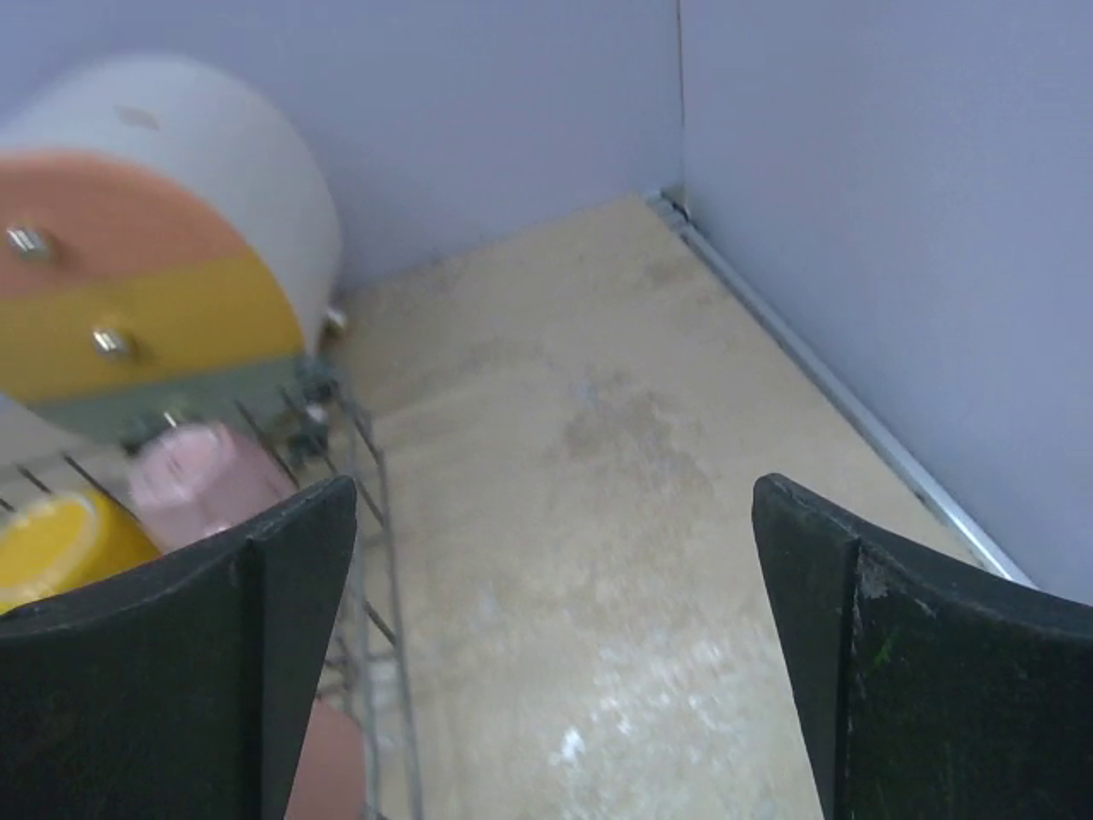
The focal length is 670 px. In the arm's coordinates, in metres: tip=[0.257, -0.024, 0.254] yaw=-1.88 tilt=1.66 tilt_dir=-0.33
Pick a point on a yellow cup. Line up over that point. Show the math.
Yellow cup: at (65, 542)
Going straight down, the gripper lands at: (650, 798)
Error right in the picture ≈ -0.311 m
Error up in the picture ≈ 0.120 m
Picture right, in the arm's axes = (cos(yaw), sin(yaw)) = (cos(-1.88), sin(-1.88)) = (-0.304, -0.953)
Picture up, in the arm's axes = (-sin(yaw), cos(yaw)) = (0.953, -0.304)
Move = error right * picture right + error up * picture up = -0.311 * (-0.304, -0.953) + 0.120 * (0.953, -0.304) = (0.209, 0.260) m
New position = tip + move = (0.257, -0.024) + (0.209, 0.260) = (0.466, 0.236) m
Distance to move = sqrt(0.209^2 + 0.260^2) = 0.334 m
Lined up already (within 0.02 m)? 0.334 >= 0.02, so no
